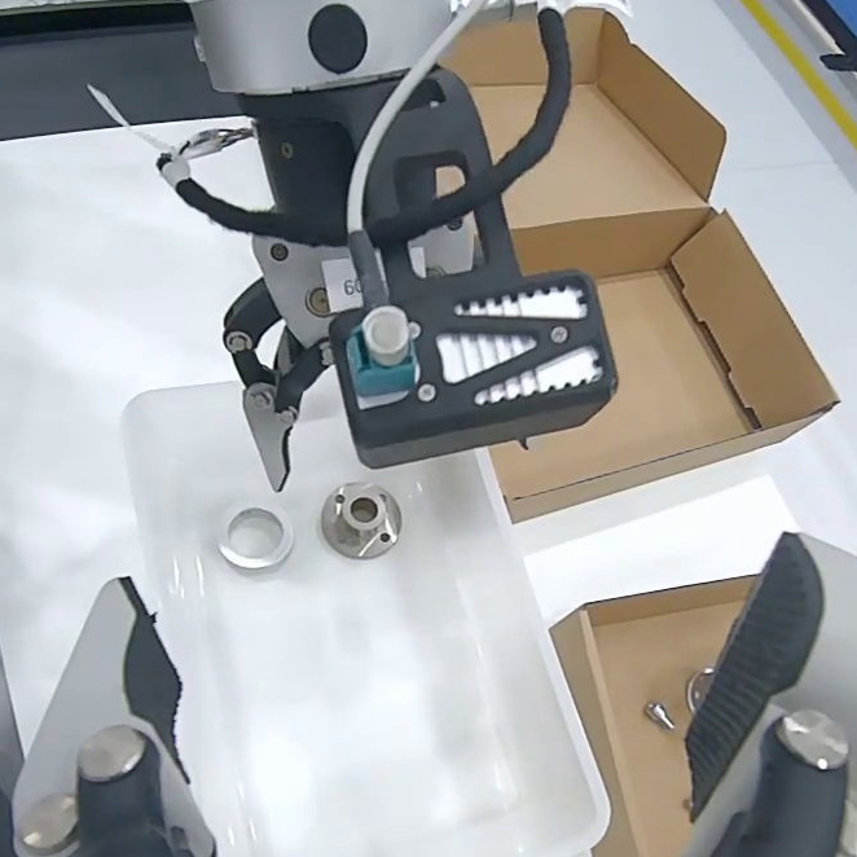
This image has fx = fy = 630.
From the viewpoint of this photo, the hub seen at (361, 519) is 0.433 m away.
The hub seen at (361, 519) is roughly 0.053 m across.
